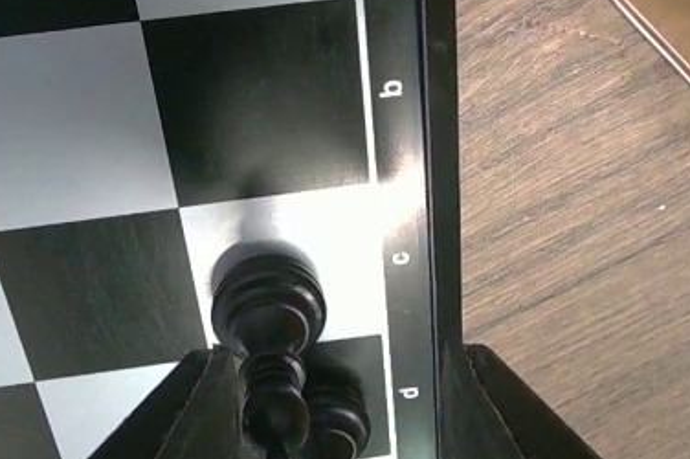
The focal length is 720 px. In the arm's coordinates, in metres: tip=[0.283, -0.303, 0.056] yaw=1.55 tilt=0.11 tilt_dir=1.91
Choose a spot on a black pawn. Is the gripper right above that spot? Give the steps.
Black pawn: at (267, 303)
Spot straight below the gripper: (323, 257)
Error right in the image ≈ -0.010 m
Error up in the image ≈ -0.003 m
Image right, in the arm's axes = (cos(yaw), sin(yaw)) = (cos(1.55), sin(1.55)) = (0.021, 1.000)
Image up, in the arm's axes = (-sin(yaw), cos(yaw)) = (-1.000, 0.021)
Move = error right × image right + error up × image up = -0.010 × (0.021, 1.000) + (-0.003) × (-1.000, 0.021) = (0.003, -0.010) m
Target = tip + move = (0.283, -0.303) + (0.003, -0.010) = (0.286, -0.313) m
Distance to move = √(0.003² + (-0.010)²) = 0.010 m
Lined up (within 0.02 m)? 0.010 < 0.02, so yes
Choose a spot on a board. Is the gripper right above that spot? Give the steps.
Board: at (83, 35)
Spot straight below the gripper: (323, 257)
Error right in the image ≈ -0.034 m
Error up in the image ≈ 0.041 m
Image right, in the arm's axes = (cos(yaw), sin(yaw)) = (cos(1.55), sin(1.55)) = (0.021, 1.000)
Image up, in the arm's axes = (-sin(yaw), cos(yaw)) = (-1.000, 0.021)
Move = error right × image right + error up × image up = -0.034 × (0.021, 1.000) + 0.041 × (-1.000, 0.021) = (-0.042, -0.033) m
Target = tip + move = (0.283, -0.303) + (-0.042, -0.033) = (0.241, -0.336) m
Distance to move = √((-0.042)² + (-0.033)²) = 0.053 m
Lined up (within 0.02 m)? 0.053 ≥ 0.02, so no
